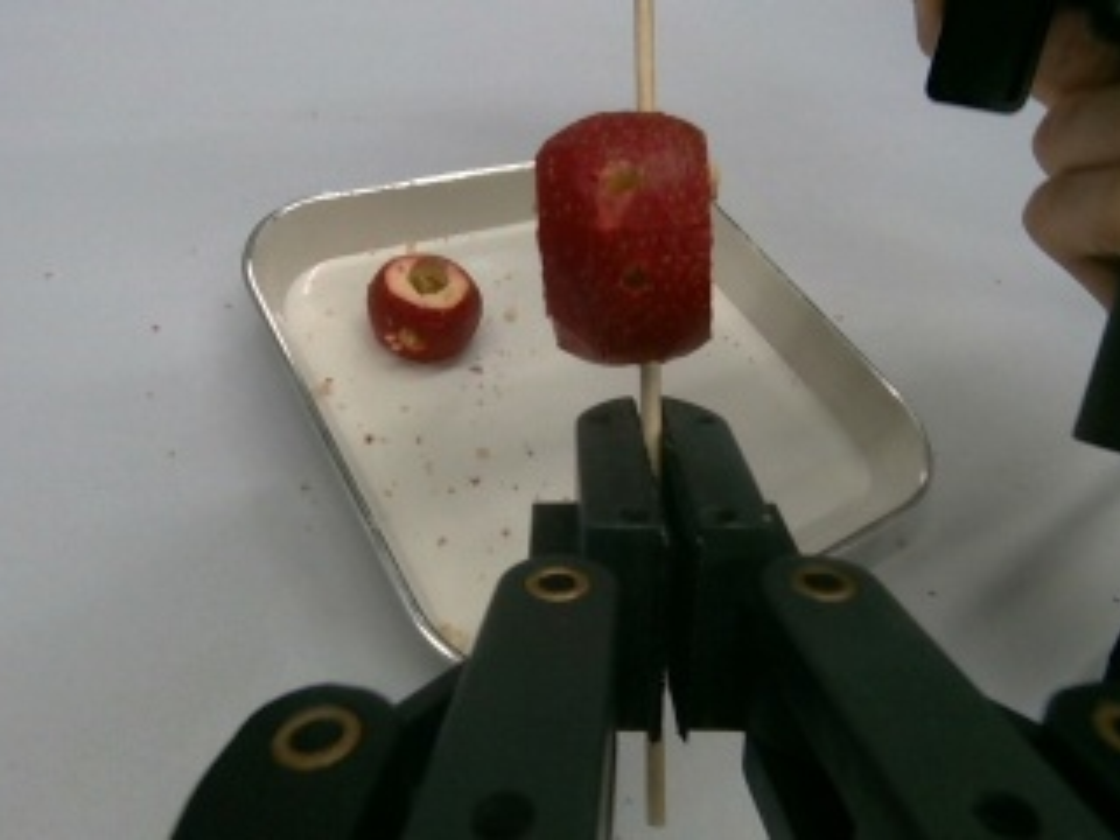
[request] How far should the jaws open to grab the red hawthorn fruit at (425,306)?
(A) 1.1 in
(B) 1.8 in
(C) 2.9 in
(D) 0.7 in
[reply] (A)
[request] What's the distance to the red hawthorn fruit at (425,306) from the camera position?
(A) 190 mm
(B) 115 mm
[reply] (A)
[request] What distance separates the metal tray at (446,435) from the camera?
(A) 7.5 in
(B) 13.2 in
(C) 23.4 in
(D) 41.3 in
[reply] (A)
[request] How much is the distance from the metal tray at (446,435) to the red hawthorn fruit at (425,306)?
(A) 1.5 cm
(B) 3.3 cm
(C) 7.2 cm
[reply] (B)
